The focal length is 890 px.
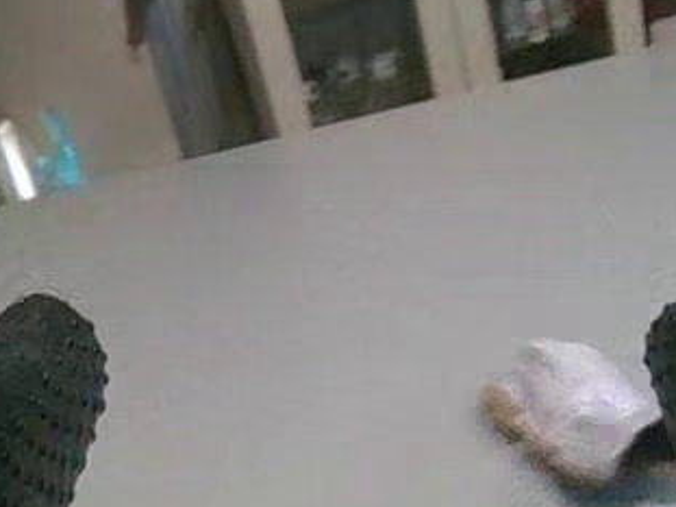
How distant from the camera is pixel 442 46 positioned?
4.895 ft

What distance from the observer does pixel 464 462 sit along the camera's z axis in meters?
0.283

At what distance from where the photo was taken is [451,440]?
297 millimetres

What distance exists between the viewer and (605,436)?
26.1cm

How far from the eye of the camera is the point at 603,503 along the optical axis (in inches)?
9.87

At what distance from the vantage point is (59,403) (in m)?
0.089

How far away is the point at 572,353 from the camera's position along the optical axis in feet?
0.971
